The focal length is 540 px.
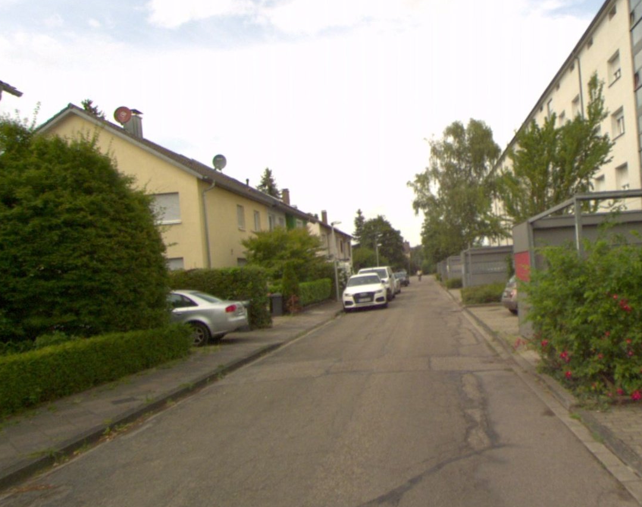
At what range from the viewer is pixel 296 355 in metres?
12.1

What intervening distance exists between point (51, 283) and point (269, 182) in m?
71.4

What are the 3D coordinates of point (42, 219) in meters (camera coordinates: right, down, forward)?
(-4.00, -0.49, 9.10)

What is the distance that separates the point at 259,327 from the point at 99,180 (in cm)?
790

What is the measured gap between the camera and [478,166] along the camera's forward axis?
50475 millimetres

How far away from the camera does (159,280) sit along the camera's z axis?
1138 centimetres

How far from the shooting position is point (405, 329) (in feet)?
48.9

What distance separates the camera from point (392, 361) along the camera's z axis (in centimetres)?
985

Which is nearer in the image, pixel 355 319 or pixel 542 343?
pixel 542 343

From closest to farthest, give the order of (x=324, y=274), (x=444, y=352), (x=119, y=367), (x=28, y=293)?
1. (x=28, y=293)
2. (x=119, y=367)
3. (x=444, y=352)
4. (x=324, y=274)

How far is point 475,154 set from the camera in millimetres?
48103

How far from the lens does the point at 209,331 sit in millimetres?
13685

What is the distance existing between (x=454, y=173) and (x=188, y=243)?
111 feet

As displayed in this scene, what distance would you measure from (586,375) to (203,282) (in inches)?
520

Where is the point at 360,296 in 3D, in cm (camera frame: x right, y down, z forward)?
(183, 182, 2254)

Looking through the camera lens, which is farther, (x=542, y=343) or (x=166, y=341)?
(x=166, y=341)

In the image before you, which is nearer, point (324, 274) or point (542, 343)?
point (542, 343)

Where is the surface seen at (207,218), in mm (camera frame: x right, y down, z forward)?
(-4345, -1399, 23696)

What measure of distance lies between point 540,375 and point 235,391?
4710 millimetres

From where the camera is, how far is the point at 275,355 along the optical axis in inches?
500

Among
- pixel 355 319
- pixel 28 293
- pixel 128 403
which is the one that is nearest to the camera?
pixel 128 403

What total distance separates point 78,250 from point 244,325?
5565 mm

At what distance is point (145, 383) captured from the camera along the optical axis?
990 cm
